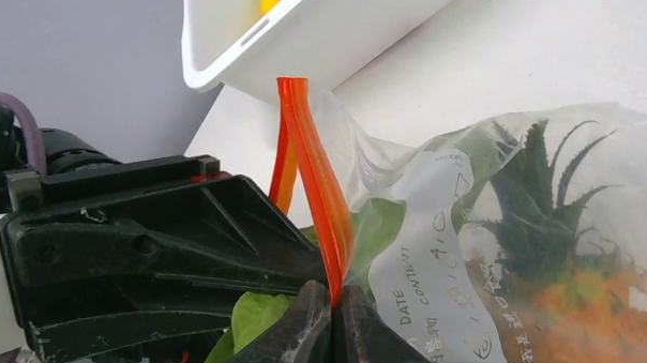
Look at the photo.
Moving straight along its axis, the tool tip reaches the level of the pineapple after 7.7 cm.
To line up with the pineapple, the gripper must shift right.
